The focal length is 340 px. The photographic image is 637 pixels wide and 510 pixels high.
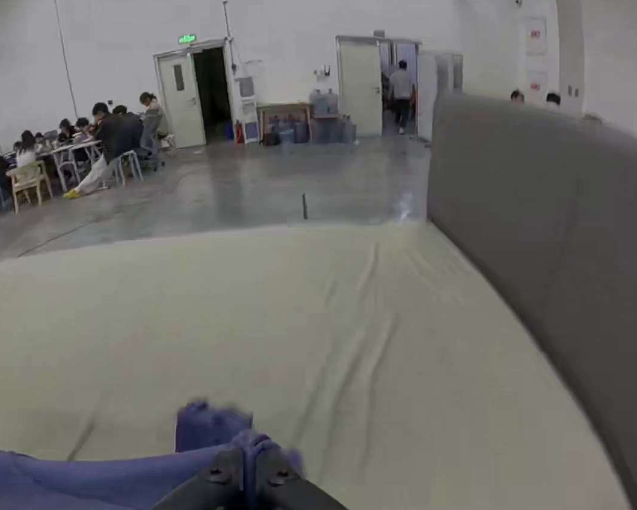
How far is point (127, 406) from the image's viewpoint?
523mm

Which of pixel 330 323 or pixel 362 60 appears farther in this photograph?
pixel 362 60

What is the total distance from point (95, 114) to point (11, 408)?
4.739 m

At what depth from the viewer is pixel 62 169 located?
4347 mm

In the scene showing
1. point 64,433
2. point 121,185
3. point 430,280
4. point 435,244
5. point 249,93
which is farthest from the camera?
point 249,93

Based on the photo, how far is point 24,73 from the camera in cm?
498.3

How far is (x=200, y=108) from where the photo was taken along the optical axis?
6401mm

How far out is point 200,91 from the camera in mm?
6395

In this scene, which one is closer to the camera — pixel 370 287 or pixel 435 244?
pixel 370 287

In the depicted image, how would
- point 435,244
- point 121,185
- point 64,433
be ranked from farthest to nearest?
point 121,185, point 435,244, point 64,433

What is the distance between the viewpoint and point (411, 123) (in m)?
7.559

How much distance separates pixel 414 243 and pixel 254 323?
63.4 cm

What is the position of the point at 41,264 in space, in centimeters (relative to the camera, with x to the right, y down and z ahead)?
(-112.2, -0.5, 108.7)

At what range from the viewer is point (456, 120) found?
1.000 metres

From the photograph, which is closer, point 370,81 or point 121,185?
point 121,185

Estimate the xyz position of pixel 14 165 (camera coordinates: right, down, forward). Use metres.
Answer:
(-4.773, -1.746, 3.962)

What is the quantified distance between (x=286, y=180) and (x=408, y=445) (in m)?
3.700

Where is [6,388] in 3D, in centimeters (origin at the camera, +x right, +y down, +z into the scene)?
(-71.6, 28.6, 51.6)

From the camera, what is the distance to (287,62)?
616.4 centimetres

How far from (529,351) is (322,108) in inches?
249.65

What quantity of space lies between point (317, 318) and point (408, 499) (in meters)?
0.449

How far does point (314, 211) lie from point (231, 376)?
237.0 centimetres

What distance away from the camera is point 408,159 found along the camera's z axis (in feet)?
16.743
